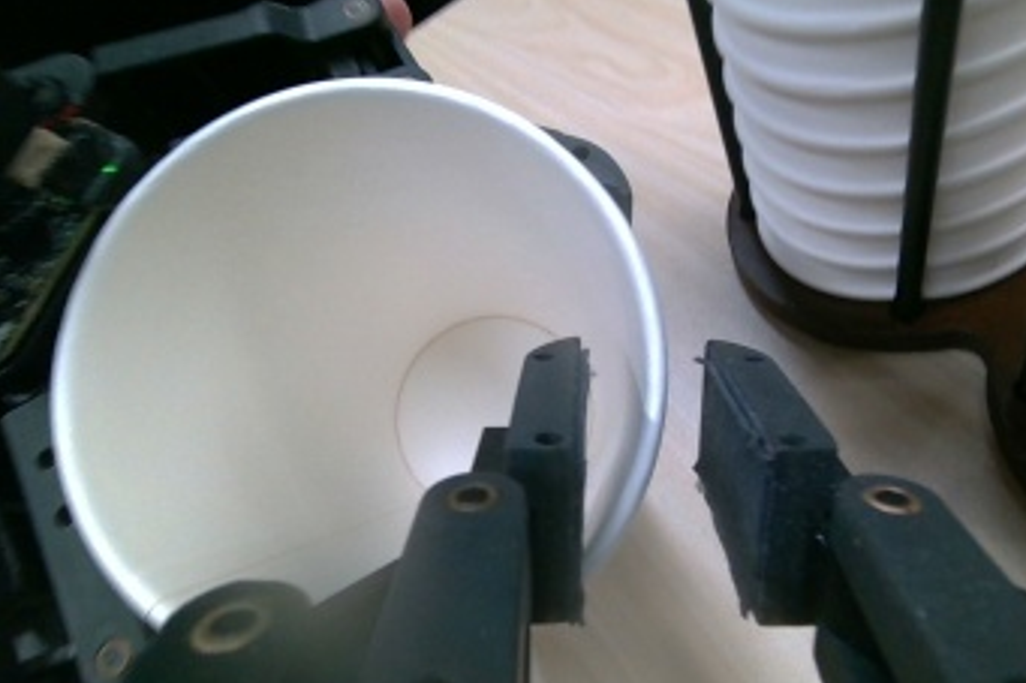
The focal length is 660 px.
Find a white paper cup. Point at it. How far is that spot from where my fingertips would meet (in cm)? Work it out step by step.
Where the fingertips would meet: pixel (637, 392), depth ~ 11.2 cm
White paper cup: pixel (368, 242), depth ~ 14.4 cm
Forward = object depth - fingertip depth = 14.4 - 11.2 = 3.2 cm
Right of the fingertips ~ -5.7 cm
Down from the fingertips ~ -3.1 cm
Straight-line distance = sqrt(forward**2 + right**2 + down**2) = sqrt(3.2**2 + (-5.7)**2 + (-3.1)**2) = 7.2 cm
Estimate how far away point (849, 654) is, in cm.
7.0
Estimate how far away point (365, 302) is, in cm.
16.2
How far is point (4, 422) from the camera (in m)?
0.127
